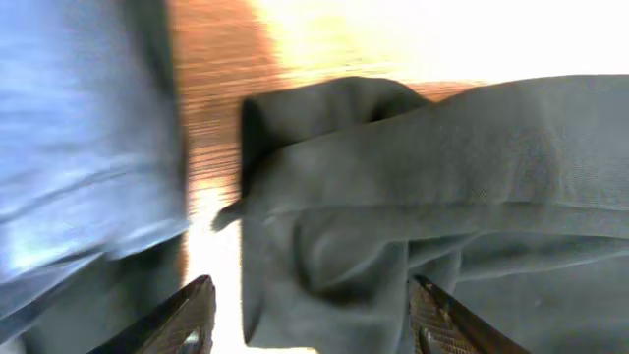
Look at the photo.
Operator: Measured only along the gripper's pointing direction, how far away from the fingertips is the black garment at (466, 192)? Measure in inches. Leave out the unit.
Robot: 2.6
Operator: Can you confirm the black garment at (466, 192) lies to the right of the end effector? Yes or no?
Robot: yes
